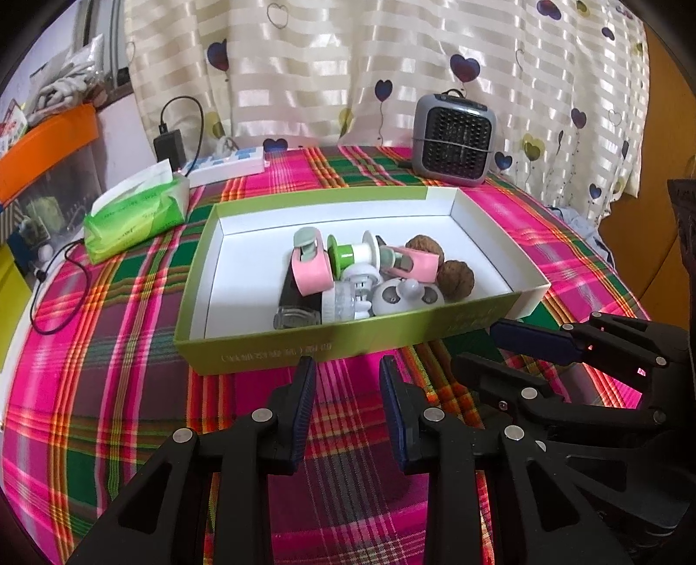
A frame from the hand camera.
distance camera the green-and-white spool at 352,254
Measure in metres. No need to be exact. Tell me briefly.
It's 0.18 meters away.
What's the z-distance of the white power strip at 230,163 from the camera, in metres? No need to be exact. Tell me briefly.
Looks like 0.33 meters.
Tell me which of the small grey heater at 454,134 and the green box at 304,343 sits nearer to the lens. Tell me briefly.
Pretty sure it's the green box.
